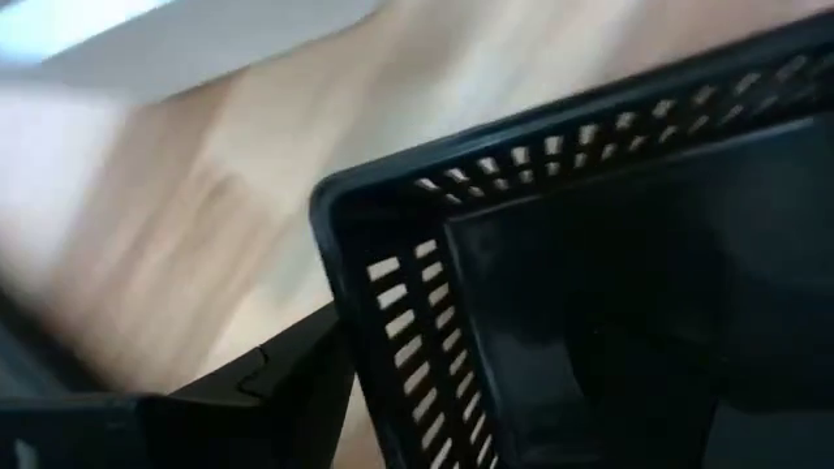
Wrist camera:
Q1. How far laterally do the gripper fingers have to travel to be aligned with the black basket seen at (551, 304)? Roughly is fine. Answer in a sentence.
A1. Laterally, the black basket seen at (551, 304) lies away from the gripper tips by 1 inch to the right.

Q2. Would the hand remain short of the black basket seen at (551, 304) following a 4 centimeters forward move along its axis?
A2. No

